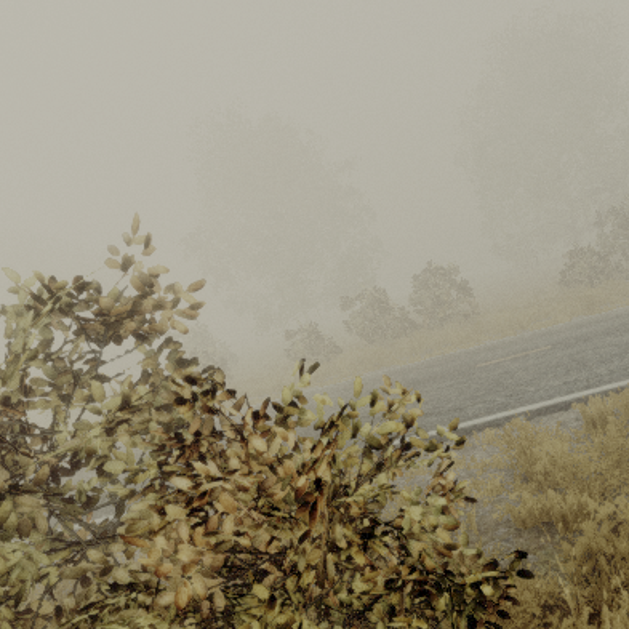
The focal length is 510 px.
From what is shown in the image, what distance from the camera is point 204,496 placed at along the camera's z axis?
1.96 m

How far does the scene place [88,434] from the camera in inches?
130

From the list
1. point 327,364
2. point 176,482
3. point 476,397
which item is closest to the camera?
point 176,482

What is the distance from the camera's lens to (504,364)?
10.9 meters

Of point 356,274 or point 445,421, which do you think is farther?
point 356,274

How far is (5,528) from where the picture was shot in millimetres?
3191

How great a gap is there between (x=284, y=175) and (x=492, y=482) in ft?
109

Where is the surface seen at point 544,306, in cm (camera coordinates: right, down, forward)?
(925, -33, 1958)

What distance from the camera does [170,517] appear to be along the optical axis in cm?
194

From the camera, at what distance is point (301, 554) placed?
1814mm

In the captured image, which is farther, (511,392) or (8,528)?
(511,392)

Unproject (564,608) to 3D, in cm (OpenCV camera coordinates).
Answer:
(199, 234, 389)

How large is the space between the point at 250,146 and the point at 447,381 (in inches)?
1231

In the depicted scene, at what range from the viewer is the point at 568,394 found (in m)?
7.92

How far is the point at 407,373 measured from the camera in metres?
13.2

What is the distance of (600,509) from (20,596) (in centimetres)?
401

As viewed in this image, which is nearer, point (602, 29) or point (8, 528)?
point (8, 528)

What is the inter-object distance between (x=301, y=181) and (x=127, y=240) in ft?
113

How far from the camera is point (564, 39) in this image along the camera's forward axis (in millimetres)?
31725

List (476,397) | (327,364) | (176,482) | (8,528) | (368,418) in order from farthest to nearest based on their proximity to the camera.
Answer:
1. (327,364)
2. (368,418)
3. (476,397)
4. (8,528)
5. (176,482)

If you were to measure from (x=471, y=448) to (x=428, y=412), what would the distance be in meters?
1.85
